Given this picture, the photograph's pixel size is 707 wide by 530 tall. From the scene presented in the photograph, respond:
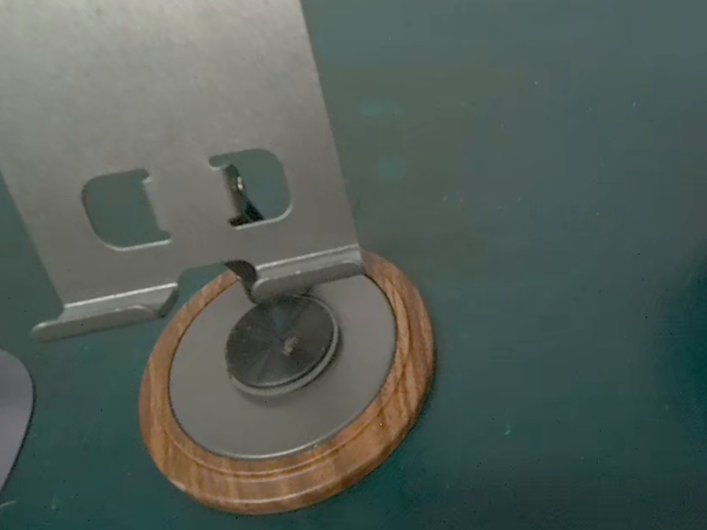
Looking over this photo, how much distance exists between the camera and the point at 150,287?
156 millimetres

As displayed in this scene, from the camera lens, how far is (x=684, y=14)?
0.997 feet

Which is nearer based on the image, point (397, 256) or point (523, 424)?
point (523, 424)

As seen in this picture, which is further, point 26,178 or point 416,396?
point 416,396

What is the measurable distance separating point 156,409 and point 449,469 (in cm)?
9.5

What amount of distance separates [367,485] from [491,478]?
38 mm

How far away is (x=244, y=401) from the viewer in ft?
0.634

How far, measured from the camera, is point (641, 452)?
15.7 centimetres

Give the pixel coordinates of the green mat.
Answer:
(645, 461)

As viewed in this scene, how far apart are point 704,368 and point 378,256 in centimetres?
12.5

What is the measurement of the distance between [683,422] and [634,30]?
22.7 centimetres

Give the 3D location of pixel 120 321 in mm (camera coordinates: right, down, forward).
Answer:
(-53, 14, 159)

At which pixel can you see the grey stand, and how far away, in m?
(113, 44), 0.141 m

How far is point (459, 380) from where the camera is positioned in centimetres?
18.9

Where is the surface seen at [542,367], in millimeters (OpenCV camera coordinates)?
(64, 32, 184)

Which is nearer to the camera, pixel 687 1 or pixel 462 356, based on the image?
pixel 462 356

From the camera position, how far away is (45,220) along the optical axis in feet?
0.495

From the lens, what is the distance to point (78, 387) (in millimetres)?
224

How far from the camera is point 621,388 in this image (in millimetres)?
172
